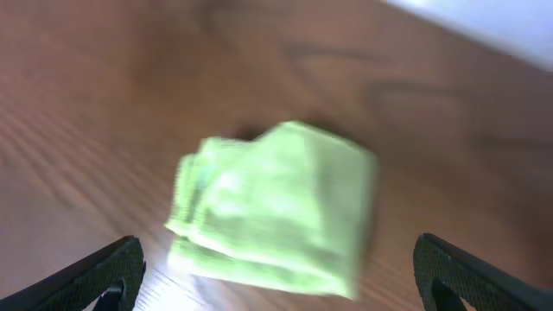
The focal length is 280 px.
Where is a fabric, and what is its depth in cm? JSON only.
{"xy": [268, 223], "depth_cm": 21.1}
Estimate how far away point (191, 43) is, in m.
0.305
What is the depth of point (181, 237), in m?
0.242
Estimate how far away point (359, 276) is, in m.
0.248
